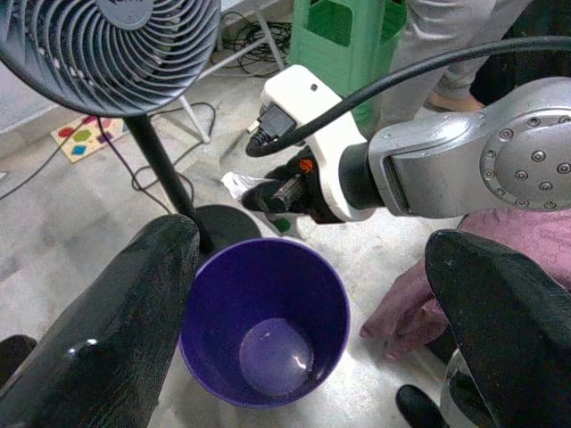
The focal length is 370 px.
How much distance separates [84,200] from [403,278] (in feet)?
2.948

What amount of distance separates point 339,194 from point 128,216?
2.989ft

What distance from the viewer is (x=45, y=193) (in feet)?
3.515

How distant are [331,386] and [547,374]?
784mm

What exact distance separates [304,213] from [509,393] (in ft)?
0.734

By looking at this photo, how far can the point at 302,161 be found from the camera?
0.861 feet

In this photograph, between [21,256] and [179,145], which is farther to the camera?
[179,145]

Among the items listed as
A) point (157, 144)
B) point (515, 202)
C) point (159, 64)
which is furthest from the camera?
point (157, 144)

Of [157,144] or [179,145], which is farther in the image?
[179,145]

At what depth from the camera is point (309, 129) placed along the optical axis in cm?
20.1

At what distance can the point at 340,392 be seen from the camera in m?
0.759

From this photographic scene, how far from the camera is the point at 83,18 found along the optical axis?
0.362 meters

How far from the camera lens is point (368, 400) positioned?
29.45 inches

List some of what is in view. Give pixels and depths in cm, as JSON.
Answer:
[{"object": "bin", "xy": [267, 331], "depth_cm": 82.2}, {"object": "wrapper", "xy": [235, 185], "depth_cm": 35.6}]

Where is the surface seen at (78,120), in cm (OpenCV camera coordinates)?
(-71.2, -32.0, 123.6)

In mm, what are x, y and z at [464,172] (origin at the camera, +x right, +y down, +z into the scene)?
(92, -22, 189)

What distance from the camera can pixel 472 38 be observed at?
0.792m

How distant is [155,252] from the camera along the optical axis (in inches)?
2.99
